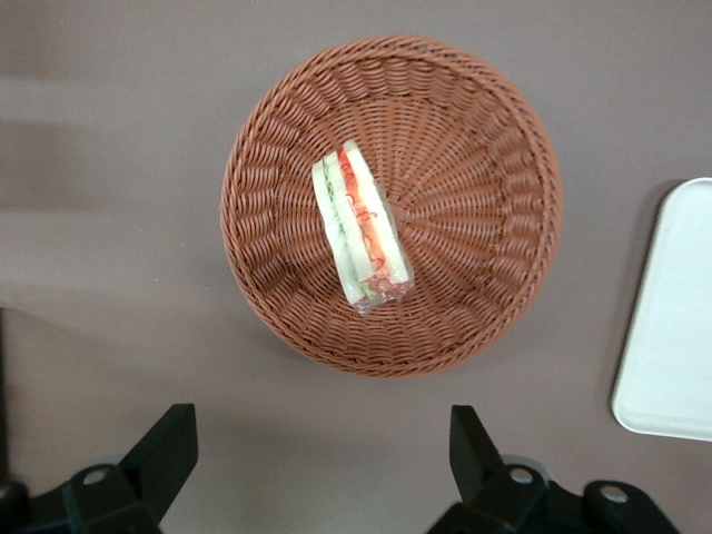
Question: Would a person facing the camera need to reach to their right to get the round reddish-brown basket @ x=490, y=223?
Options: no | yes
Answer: no

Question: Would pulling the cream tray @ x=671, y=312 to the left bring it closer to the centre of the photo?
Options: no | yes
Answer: yes

